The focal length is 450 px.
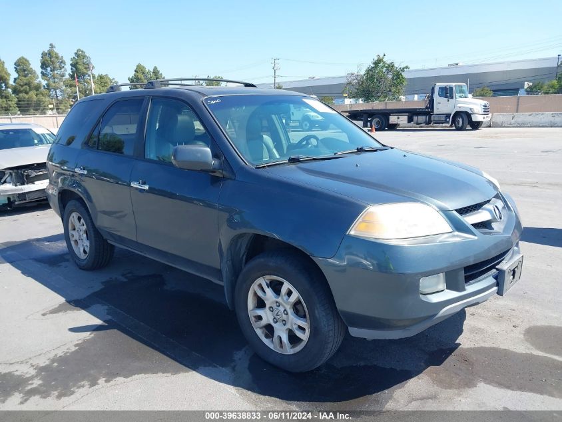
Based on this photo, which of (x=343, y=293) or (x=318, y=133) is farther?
(x=318, y=133)

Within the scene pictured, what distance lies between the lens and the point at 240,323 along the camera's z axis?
11.0ft

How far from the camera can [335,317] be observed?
2.86 metres

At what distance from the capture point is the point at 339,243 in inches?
105

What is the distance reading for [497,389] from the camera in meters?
2.87

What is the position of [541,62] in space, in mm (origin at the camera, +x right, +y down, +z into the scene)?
(37413, -21313, 65223)

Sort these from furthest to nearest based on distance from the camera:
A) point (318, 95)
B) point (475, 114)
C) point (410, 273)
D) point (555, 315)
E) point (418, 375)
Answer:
point (318, 95), point (475, 114), point (555, 315), point (418, 375), point (410, 273)

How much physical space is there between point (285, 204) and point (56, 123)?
39814 mm

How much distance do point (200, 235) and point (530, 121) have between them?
1177 inches

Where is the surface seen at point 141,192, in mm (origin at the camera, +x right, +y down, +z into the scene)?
(-1243, -166, 4052)

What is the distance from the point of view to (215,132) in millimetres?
3543

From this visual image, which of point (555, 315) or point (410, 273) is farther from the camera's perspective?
point (555, 315)

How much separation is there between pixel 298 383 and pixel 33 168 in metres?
7.46

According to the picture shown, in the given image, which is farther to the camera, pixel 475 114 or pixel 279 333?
pixel 475 114

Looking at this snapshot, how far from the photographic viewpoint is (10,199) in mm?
8308

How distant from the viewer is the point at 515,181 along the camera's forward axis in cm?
954

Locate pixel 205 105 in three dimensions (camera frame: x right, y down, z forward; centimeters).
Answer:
(-62, -86, 373)

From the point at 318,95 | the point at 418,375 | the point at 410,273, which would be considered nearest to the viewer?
the point at 410,273

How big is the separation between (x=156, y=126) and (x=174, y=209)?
0.89 meters

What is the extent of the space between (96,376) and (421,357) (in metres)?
2.32

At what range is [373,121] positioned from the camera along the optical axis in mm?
30730

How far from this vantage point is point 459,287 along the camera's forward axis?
275 centimetres

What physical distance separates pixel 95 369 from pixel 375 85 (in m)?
52.7
